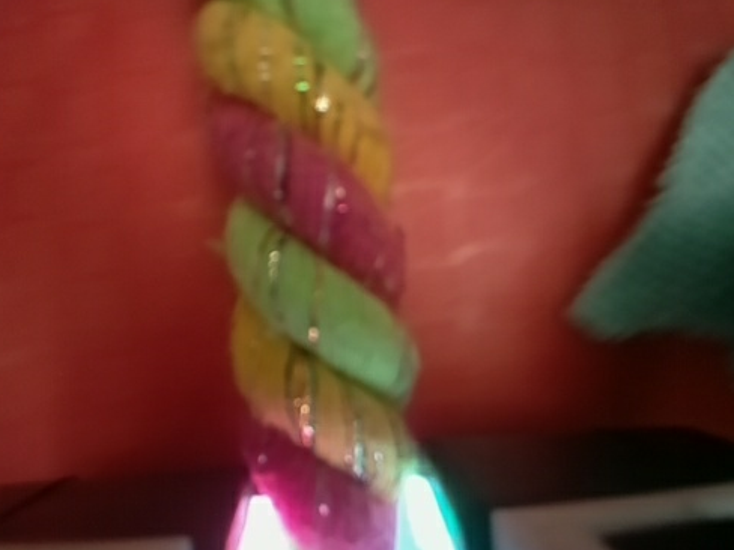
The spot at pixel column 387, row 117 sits 63 millimeters from the camera.
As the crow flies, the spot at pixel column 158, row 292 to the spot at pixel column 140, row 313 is 4 millimeters.
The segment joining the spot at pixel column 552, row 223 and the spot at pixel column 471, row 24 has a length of 27 millimeters.
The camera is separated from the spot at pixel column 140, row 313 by 60 millimeters.
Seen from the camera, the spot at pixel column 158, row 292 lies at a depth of 60 millimeters.
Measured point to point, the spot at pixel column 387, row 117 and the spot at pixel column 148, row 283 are 36 millimeters apart.
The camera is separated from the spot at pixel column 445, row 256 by 65 millimeters.
